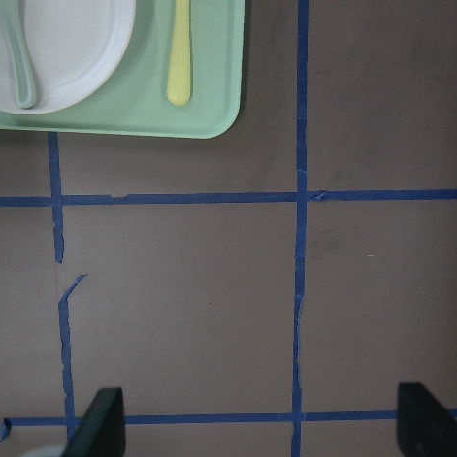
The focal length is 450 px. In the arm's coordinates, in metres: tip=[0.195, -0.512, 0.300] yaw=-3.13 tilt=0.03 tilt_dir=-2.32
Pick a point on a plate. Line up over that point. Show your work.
Plate: at (77, 38)
Going straight down, the gripper lands at: (232, 265)
Error right in the picture ≈ -0.141 m
Error up in the picture ≈ 0.224 m
Picture right, in the arm's axes = (cos(yaw), sin(yaw)) = (cos(-3.13), sin(-3.13)) = (-1.000, -0.012)
Picture up, in the arm's axes = (-sin(yaw), cos(yaw)) = (0.012, -1.000)
Move = error right × picture right + error up × picture up = -0.141 × (-1.000, -0.012) + 0.224 × (0.012, -1.000) = (0.144, -0.222) m
Goal = tip + move = (0.195, -0.512) + (0.144, -0.222) = (0.339, -0.734) m
Length of the move = √(0.144² + (-0.222)²) = 0.265 m
Already lined up (within 0.02 m)? 0.265 ≥ 0.02, so no
